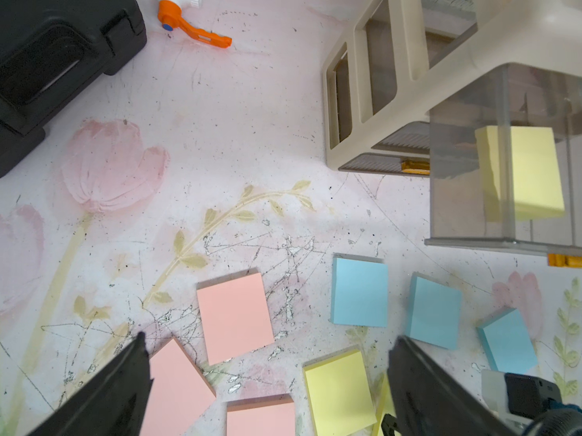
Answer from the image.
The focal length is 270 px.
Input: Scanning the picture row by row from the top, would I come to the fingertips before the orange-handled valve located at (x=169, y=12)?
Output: No.
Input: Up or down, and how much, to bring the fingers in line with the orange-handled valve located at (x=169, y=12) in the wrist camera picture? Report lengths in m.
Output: The gripper's vertical error to the orange-handled valve located at (x=169, y=12), expressed in its own frame, is 0.138 m up.
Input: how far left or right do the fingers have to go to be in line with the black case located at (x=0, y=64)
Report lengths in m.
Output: The left/right displacement of the black case located at (x=0, y=64) relative to the tool tip is 0.250 m left.
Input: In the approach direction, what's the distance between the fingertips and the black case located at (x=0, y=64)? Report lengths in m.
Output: The approach-axis offset between the TCP and the black case located at (x=0, y=64) is 0.210 m.
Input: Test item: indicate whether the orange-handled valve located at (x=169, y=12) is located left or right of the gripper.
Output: The orange-handled valve located at (x=169, y=12) lies to the gripper's left.
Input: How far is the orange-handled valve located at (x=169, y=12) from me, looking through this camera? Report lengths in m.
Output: The camera is separated from the orange-handled valve located at (x=169, y=12) by 0.330 m.
